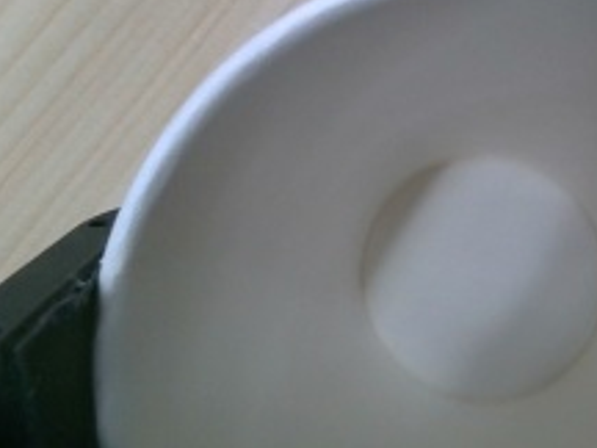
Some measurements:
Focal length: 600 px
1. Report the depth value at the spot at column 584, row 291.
0.104 m
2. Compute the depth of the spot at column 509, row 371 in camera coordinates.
0.109 m
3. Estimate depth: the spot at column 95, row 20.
0.178 m
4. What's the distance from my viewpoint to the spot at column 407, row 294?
0.117 m
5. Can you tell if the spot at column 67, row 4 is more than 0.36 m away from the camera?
No
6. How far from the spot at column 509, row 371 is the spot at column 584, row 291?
0.020 m
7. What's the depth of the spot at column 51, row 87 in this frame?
0.181 m
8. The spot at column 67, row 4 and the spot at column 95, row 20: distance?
0.010 m
